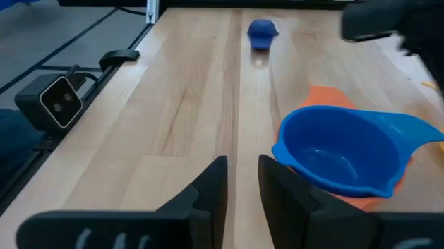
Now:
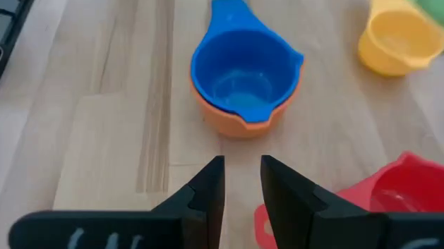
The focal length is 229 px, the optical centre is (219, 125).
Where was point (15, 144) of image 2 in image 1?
[65, 197]
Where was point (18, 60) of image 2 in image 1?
[91, 115]
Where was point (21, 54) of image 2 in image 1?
[95, 110]
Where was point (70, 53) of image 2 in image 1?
[140, 115]
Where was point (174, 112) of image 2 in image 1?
[241, 187]
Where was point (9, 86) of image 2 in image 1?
[77, 137]
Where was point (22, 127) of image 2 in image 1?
[78, 179]
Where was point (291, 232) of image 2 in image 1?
on the gripper
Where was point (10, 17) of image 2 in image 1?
[93, 81]
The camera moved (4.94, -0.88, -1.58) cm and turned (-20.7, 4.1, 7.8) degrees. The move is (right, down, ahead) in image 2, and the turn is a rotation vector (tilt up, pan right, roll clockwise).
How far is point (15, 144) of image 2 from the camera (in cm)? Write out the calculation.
In image 1: (65, 197)
Lens distortion: small
Without the rotation = (65, 197) rotated by (20.7, -4.1, -7.8) degrees = (56, 134)
Parallax in x = 56 - 15 = 41 px
Pixels from centre = 56 - 219 = -163 px
Depth = (focal length · move right - pixels from centre · move ahead) / parallax = (229 · 4.94 - (-163) · (-1.58)) / 41 = (1131.26 - 257.54) / 41 = 873.72 / 41 = 21.3 cm
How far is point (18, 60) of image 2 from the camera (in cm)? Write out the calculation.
In image 1: (91, 115)
Lens distortion: small
Without the rotation = (91, 115) rotated by (20.7, -4.1, -7.8) degrees = (52, 46)
Parallax in x = 52 - 18 = 34 px
Pixels from centre = 52 - 219 = -167 px
Depth = (focal length · move right - pixels from centre · move ahead) / parallax = (229 · 4.94 - (-167) · (-1.58)) / 34 = (1131.26 - 263.86) / 34 = 867.4 / 34 = 25.5 cm
